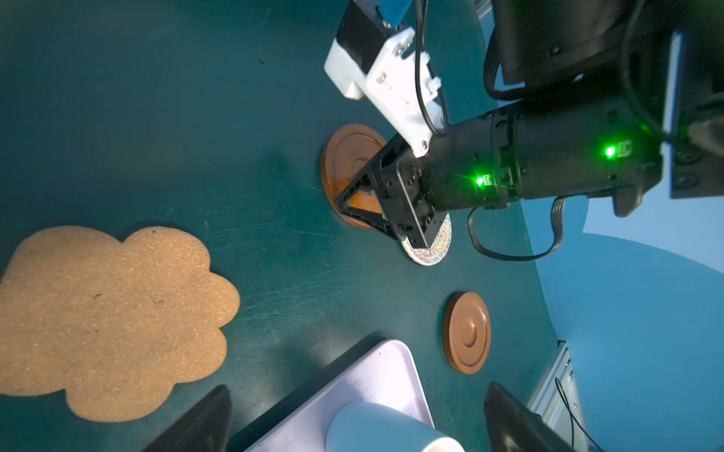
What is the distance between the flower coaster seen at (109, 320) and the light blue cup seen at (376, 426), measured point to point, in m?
about 0.198 m
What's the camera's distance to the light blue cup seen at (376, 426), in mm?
about 205 mm
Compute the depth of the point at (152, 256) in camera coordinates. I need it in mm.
about 170 mm
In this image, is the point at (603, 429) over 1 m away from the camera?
no
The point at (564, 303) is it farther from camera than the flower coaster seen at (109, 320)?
yes
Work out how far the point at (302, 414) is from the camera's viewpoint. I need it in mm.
about 222 mm
